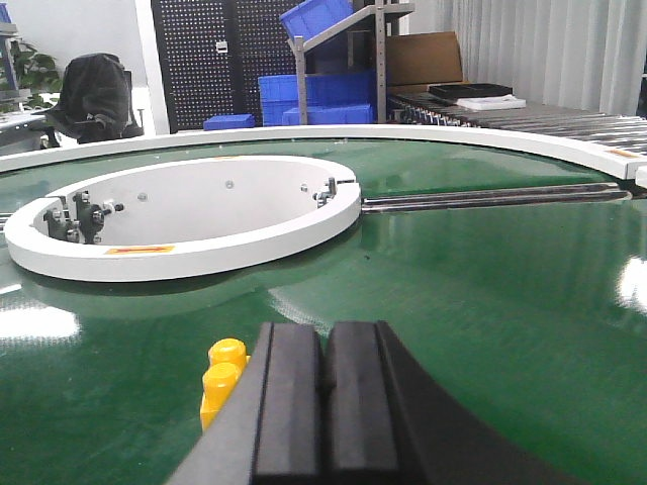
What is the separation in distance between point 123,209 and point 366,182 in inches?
20.38

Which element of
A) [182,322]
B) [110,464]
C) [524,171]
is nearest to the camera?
[110,464]

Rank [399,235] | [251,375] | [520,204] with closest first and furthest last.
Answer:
1. [251,375]
2. [399,235]
3. [520,204]

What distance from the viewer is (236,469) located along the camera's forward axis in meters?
0.075

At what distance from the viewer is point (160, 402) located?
15.83 inches

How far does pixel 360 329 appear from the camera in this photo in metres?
0.111

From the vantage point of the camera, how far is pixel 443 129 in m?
1.460

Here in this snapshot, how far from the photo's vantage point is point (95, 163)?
1.470 m

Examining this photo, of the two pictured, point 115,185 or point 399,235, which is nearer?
point 399,235

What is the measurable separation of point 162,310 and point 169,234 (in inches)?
25.61

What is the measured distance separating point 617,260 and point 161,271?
1.806 feet

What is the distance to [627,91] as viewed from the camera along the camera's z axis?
82.58 inches

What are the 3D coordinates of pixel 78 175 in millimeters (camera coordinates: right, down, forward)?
(-631, -134, 1304)

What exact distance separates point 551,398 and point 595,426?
0.119 feet

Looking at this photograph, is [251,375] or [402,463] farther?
[251,375]

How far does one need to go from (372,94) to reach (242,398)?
3337 millimetres

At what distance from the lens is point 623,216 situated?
756 mm

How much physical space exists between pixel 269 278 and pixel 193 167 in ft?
2.117

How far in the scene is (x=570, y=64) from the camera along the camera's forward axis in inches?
94.86

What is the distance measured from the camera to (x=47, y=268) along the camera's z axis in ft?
2.077

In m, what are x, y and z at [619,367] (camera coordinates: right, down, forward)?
(0.241, 0.114, 0.409)

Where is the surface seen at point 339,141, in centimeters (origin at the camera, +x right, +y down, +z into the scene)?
(5.4, -27.0, 158.2)

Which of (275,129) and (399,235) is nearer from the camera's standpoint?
(399,235)
